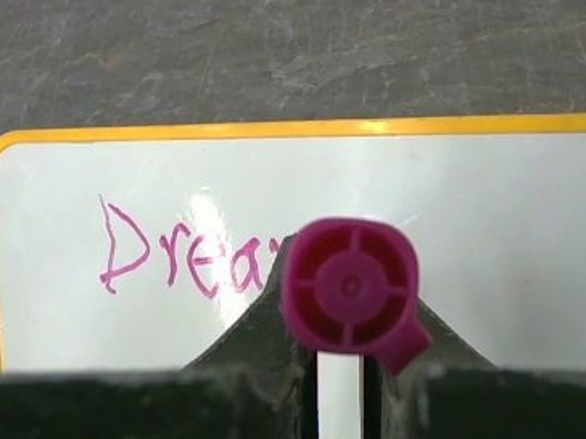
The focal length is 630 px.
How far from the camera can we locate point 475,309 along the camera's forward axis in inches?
7.83

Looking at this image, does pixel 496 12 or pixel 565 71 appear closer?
pixel 565 71

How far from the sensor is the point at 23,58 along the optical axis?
0.613 meters

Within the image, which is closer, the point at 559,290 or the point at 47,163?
the point at 559,290

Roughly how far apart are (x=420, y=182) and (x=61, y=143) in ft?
0.496

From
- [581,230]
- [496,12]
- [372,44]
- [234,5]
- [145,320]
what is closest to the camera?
[581,230]

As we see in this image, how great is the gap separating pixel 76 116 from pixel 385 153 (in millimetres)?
407

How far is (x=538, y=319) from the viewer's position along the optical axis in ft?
0.625

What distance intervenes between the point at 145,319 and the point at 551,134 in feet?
0.555

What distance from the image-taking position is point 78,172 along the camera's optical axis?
26.3cm

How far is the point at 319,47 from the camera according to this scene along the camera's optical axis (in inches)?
18.66

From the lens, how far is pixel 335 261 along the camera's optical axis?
69 mm

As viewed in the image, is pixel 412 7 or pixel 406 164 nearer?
pixel 406 164

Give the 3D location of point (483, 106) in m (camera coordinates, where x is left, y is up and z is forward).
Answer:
(-0.124, 0.073, 0.397)

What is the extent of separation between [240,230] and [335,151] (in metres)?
0.048

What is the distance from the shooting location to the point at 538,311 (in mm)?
190

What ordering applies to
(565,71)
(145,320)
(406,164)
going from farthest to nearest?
(565,71)
(145,320)
(406,164)

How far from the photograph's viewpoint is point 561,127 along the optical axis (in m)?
0.175

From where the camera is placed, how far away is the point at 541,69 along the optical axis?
0.391m

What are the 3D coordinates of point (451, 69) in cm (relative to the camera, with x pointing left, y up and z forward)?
(-10.9, 10.3, 41.9)

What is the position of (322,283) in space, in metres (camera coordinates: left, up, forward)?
(-0.003, -0.007, 0.069)

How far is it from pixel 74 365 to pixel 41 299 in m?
0.032

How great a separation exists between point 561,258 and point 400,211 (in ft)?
0.171
